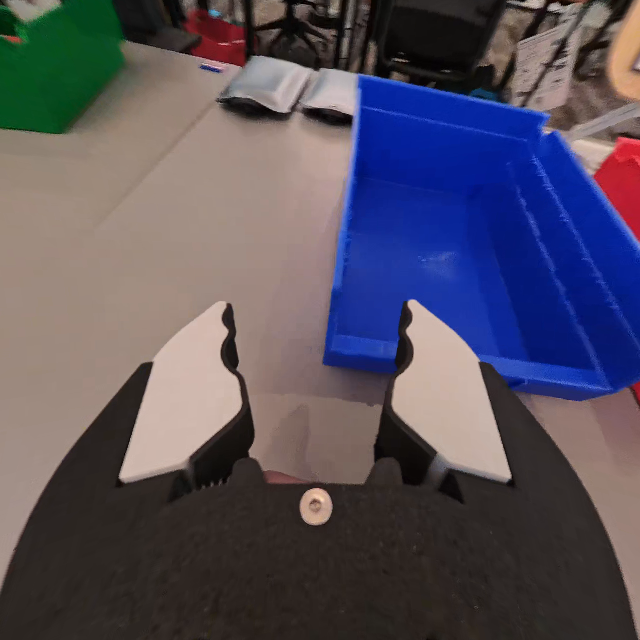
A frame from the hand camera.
Where along the depth axis is the point at <418, 442>, counting from the camera? Use cm. Reply in plain English.
=> 6 cm from the camera.
Where along the depth axis is the empty blue bin @ <450, 104>, counting from the camera? Use cm. Reply in plain English.
=> 29 cm from the camera.
Where along the depth axis is the point at <378, 129>, counting from the camera? Use cm. Reply in plain English.
=> 32 cm from the camera.
Where along the depth axis is the point at <396, 279>, counting from the camera? Use cm. Reply in plain English.
=> 28 cm from the camera.
Where along the depth axis is the point at <383, 423>, counting from the camera? Use cm. Reply in plain English.
=> 7 cm from the camera.
Where along the depth axis is the point at <492, 387>, counting from the camera? Use cm. Reply in plain English.
=> 8 cm from the camera.
Figure out whether the point at <357, 454> or the point at <264, 5> is nearer the camera. Reply in plain English.
=> The point at <357, 454> sits closer.
